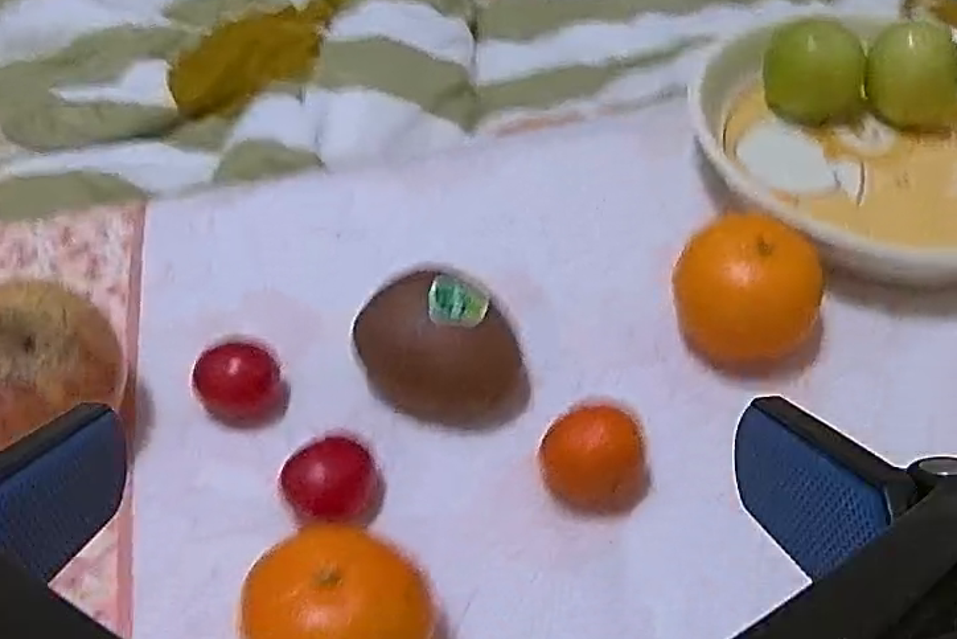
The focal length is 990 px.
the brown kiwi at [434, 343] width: 55 millimeters
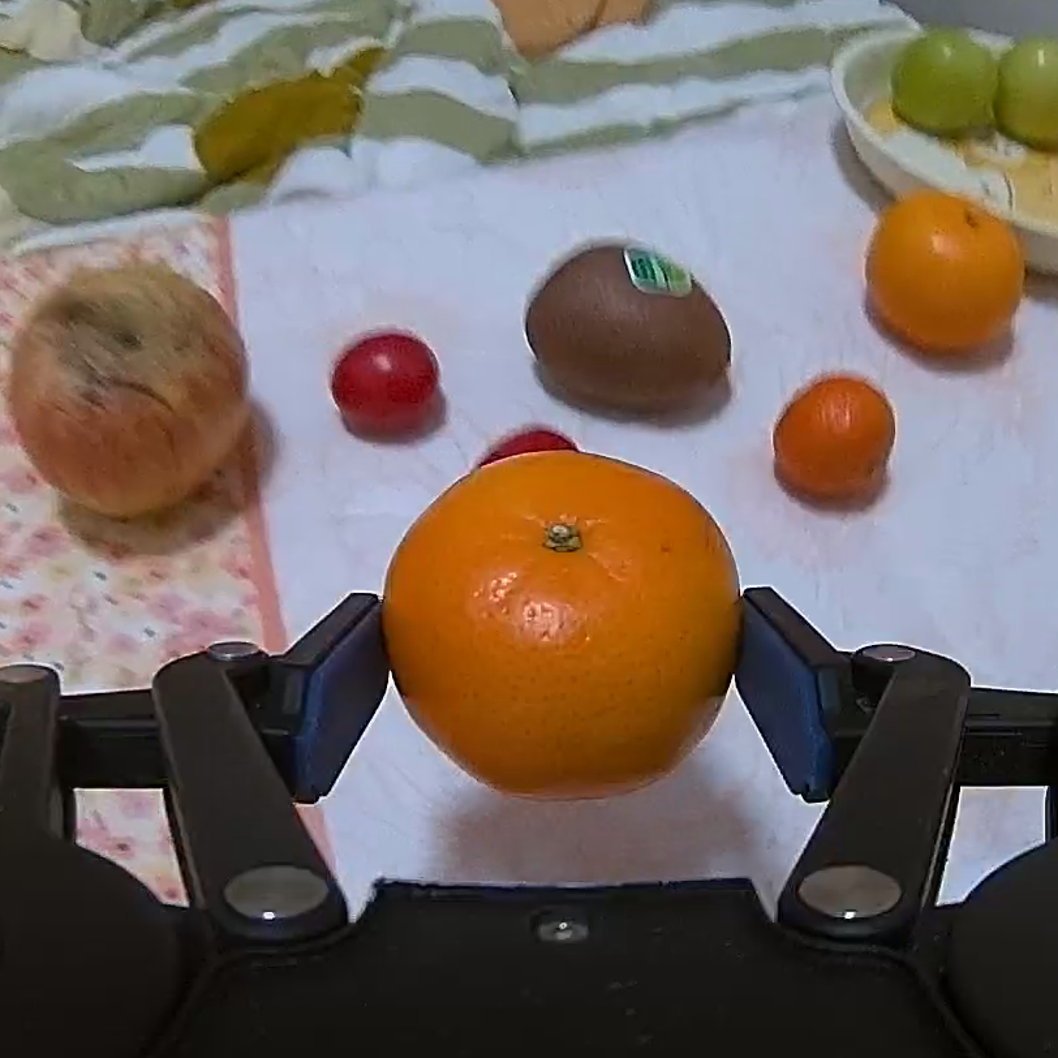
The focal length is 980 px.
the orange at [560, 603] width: 52 millimeters
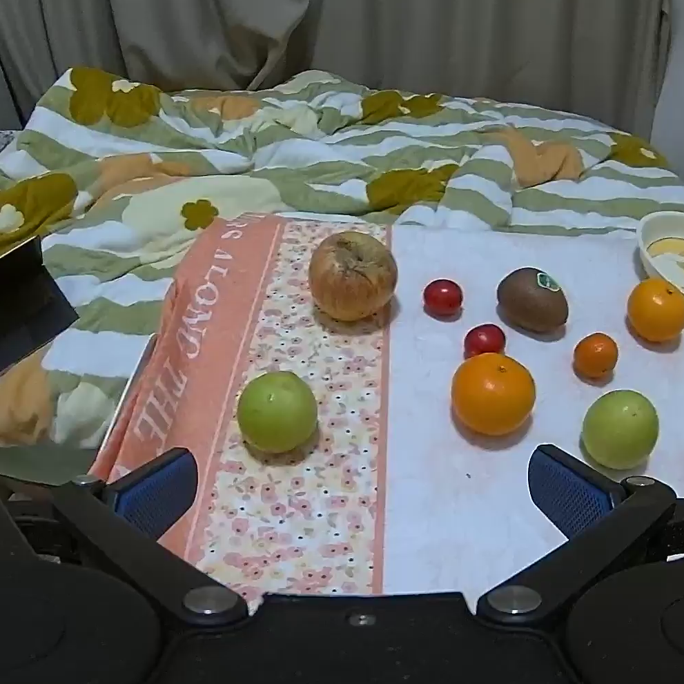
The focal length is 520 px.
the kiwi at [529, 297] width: 61 millimeters
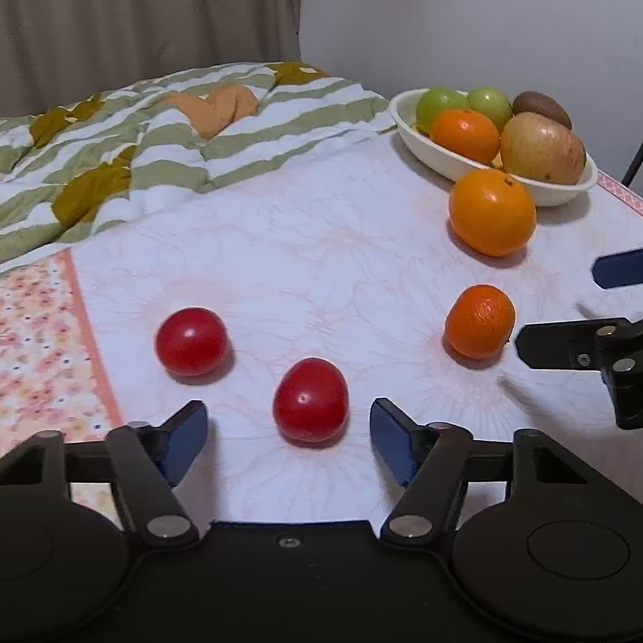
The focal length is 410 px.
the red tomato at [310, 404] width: 29 millimeters
